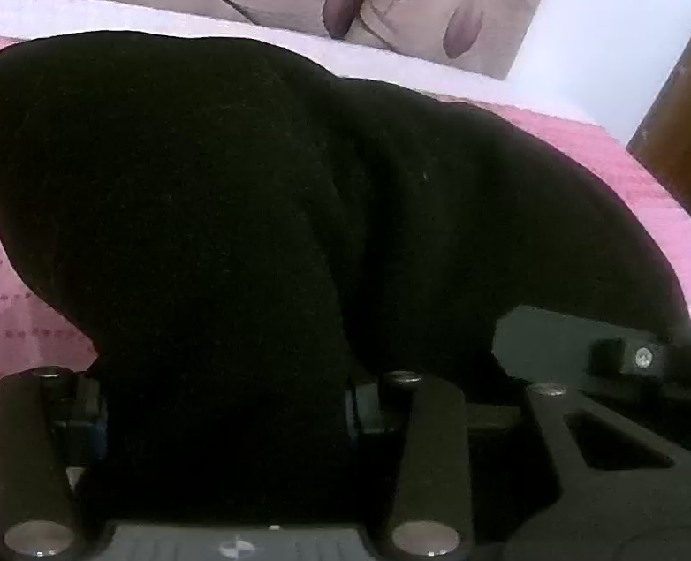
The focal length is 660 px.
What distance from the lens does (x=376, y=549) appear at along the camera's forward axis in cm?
6.7

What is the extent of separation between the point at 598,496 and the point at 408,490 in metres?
0.023

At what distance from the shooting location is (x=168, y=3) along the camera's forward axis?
518mm

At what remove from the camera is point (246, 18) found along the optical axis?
56.9 centimetres

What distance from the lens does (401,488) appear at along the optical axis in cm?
7.5

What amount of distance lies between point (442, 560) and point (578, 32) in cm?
89.2

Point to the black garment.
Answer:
(244, 220)

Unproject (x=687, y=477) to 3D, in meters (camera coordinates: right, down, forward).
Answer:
(0.044, 0.026, 0.073)

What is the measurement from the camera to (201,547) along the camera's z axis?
6.3 cm

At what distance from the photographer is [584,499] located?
0.234 ft

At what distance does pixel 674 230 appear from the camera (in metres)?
0.657

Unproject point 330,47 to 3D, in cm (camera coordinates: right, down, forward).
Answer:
(-1.0, -22.0, 60.2)

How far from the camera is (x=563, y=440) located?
3.36 inches
